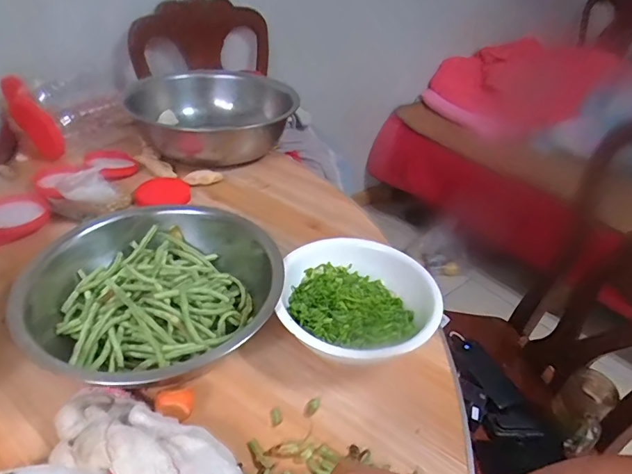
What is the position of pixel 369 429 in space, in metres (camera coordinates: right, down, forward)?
(0.054, 0.194, 0.446)

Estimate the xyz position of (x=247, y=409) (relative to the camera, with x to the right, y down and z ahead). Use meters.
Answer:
(-0.070, 0.177, 0.458)

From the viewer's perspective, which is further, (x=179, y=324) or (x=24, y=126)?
(x=24, y=126)

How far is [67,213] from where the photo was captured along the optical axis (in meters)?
0.707

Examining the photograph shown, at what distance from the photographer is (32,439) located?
1.369ft

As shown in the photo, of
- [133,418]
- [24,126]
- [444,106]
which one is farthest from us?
[444,106]

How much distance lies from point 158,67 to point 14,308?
0.983m

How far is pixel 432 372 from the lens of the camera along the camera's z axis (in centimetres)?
50.7

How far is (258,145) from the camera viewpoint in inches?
34.85

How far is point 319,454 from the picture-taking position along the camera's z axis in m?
0.419

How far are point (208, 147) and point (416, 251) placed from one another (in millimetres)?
1226

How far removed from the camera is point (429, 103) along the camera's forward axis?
185.5cm

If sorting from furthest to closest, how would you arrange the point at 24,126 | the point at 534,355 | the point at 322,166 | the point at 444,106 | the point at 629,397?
the point at 444,106
the point at 322,166
the point at 534,355
the point at 24,126
the point at 629,397

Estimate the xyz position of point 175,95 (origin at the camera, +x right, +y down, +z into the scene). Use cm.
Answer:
(-28.9, -29.1, 91.5)

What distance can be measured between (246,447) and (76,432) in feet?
0.498

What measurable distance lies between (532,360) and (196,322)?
2.400 feet

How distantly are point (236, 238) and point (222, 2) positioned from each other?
90.2cm

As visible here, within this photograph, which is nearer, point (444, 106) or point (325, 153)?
point (325, 153)

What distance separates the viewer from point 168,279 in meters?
0.528

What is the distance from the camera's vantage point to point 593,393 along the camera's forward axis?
76.1 cm

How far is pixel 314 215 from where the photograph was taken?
29.13 inches

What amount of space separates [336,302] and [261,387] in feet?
0.399

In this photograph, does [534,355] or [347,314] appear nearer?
[347,314]
